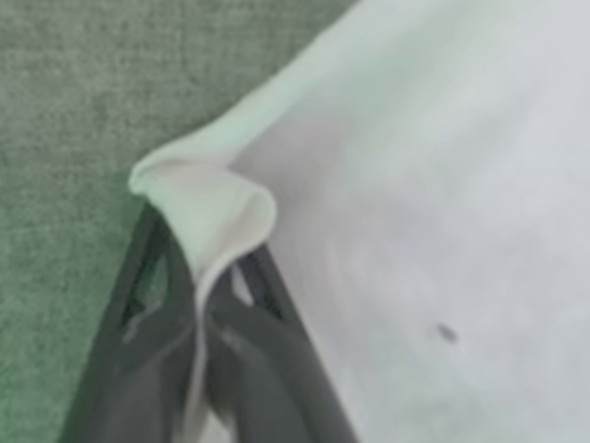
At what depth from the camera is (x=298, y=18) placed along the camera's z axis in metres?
0.101

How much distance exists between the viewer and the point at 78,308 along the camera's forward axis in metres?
0.110

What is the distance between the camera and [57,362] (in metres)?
0.113

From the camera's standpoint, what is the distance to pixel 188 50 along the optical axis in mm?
100

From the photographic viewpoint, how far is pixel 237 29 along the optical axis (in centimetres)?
10.0

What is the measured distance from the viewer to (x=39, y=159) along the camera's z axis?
101 millimetres
